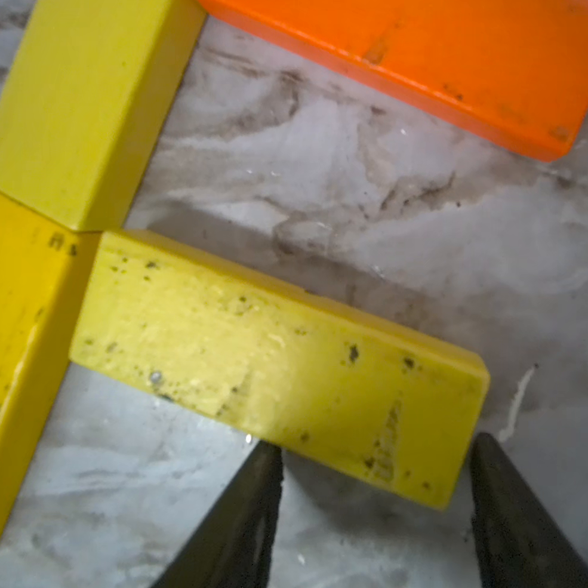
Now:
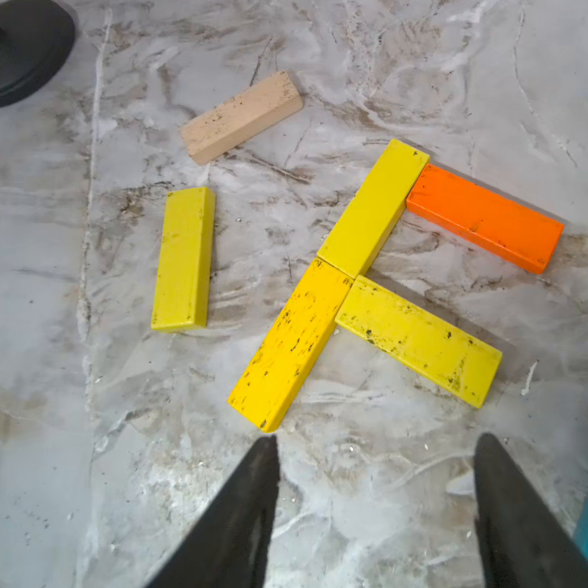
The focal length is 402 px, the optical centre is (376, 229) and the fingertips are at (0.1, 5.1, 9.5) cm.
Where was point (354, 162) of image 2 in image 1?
out of view
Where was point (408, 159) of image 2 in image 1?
out of view
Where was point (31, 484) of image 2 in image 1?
out of view
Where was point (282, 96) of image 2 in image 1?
out of view
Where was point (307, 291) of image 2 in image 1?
out of view
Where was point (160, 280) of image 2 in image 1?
out of view
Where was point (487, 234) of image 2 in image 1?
[412, 68]
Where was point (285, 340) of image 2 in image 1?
out of view
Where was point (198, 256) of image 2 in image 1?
out of view
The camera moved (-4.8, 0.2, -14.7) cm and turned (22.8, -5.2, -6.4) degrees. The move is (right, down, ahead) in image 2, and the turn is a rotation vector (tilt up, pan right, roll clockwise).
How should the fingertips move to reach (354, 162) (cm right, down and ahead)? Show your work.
Match in image 1: out of view, so can't triangulate
Depth by eye ≈ 28.3 cm
Right of the camera ≈ -1.6 cm
Down from the camera ≈ -4.4 cm
Offset = (right, down, depth) - fingertips = (-1.6, -4.4, 28.3) - (0.1, 5.1, 9.5) = (-1.7, -9.5, 18.8) cm
Would the fingertips close on that exact spot? no
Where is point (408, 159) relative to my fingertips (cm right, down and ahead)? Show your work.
Match in image 1: out of view, so can't triangulate
Depth by eye ≈ 26.1 cm
Right of the camera ≈ 2.1 cm
Down from the camera ≈ -4.3 cm
Offset = (right, down, depth) - fingertips = (2.1, -4.3, 26.1) - (0.1, 5.1, 9.5) = (2.0, -9.4, 16.6) cm
Would the fingertips close on that exact spot? no
